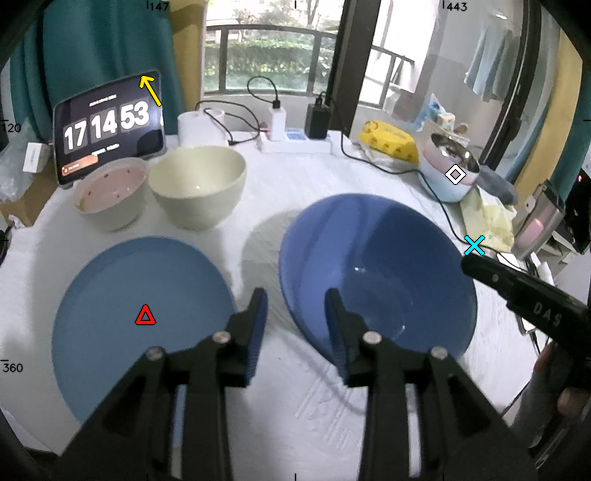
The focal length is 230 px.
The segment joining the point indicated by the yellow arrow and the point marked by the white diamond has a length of 23 inches.
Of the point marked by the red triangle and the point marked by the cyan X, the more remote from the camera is the point marked by the cyan X.
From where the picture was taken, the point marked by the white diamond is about 12 inches away.
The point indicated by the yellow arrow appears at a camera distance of 11 inches.
